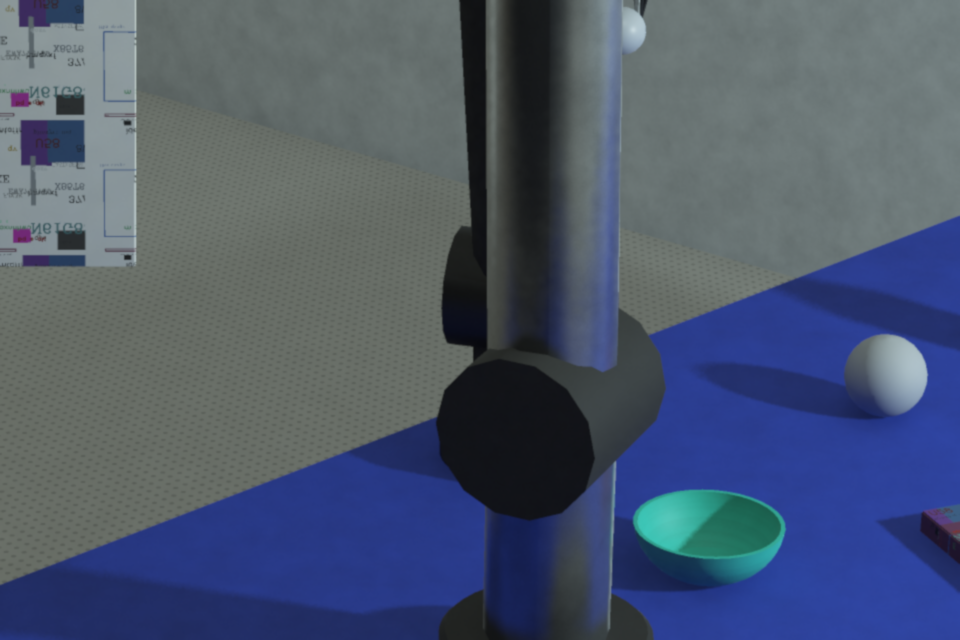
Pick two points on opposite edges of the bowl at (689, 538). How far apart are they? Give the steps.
Physical size: about 10.6 cm
Edges: (637, 538), (782, 538)
Size in the image = 782 - 637 = 145 px
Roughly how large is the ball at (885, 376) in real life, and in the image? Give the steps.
Physical size: about 6.3 cm
Edges: (844, 376), (926, 376)
Size in the image = 926 - 844 = 82 px
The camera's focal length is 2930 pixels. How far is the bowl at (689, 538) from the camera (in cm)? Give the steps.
Depth = focal length * physical size / size in the image = 2930 * 10.6 / 145 = 214.2 cm
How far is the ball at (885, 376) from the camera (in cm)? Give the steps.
Depth = focal length * physical size / size in the image = 2930 * 6.3 / 82 = 225.1 cm
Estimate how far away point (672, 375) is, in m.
2.370
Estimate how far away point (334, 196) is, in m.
5.209
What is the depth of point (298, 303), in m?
4.752
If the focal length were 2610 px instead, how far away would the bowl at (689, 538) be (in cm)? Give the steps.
Depth = focal length * physical size / size in the image = 2610 * 10.6 / 145 = 190.8 cm
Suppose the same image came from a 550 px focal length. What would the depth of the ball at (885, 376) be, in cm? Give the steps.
Depth = focal length * physical size / size in the image = 550 * 6.3 / 82 = 42.3 cm
